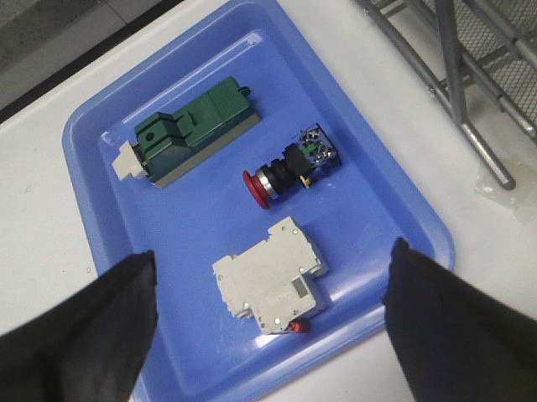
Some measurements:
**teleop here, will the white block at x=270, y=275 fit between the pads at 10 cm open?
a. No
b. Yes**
b. Yes

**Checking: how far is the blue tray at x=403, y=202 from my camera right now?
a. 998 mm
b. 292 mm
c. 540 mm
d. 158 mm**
b. 292 mm

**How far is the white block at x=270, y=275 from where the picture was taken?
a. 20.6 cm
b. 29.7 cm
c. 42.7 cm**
b. 29.7 cm

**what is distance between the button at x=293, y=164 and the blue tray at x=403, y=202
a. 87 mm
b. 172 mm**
a. 87 mm

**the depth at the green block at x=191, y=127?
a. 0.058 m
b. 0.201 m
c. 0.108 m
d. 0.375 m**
d. 0.375 m

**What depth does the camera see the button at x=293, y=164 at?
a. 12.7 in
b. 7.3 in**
a. 12.7 in

